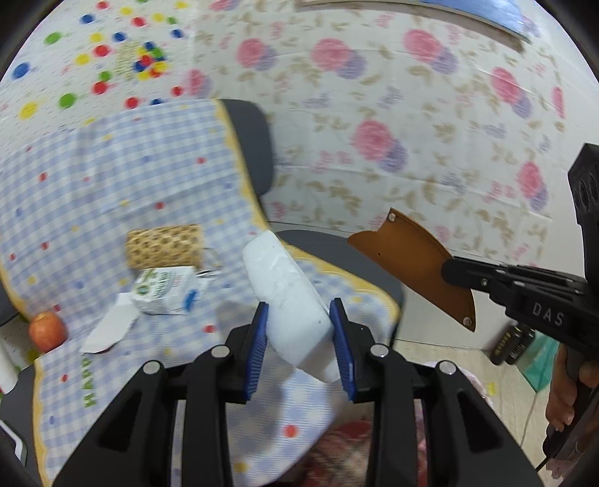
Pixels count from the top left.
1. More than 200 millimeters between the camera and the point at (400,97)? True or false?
True.
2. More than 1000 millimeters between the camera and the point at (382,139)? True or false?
False.
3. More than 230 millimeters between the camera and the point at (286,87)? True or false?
True.
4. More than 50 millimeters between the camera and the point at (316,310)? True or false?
True.
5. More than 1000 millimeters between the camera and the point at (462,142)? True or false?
False.
